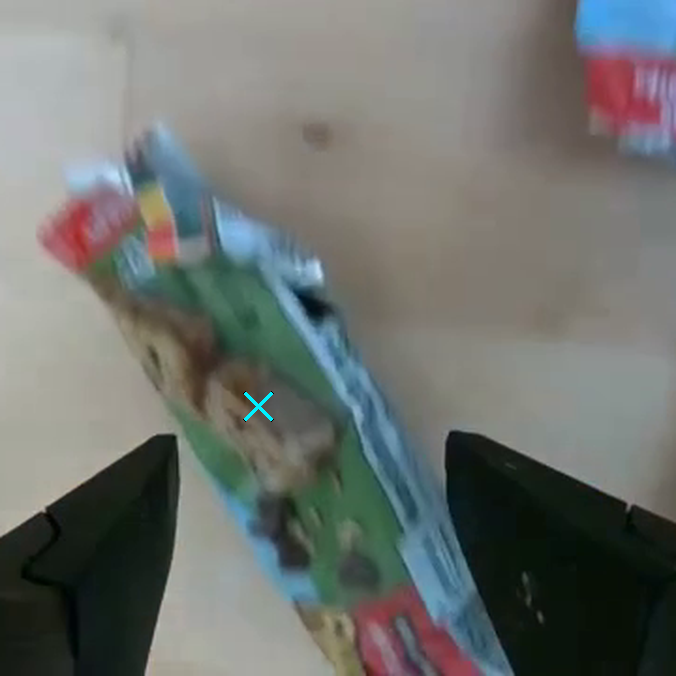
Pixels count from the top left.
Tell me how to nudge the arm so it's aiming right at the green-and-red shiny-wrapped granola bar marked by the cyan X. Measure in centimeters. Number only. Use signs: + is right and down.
-0.9, -0.4
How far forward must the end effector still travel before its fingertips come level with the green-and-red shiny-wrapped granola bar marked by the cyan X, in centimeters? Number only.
1.0
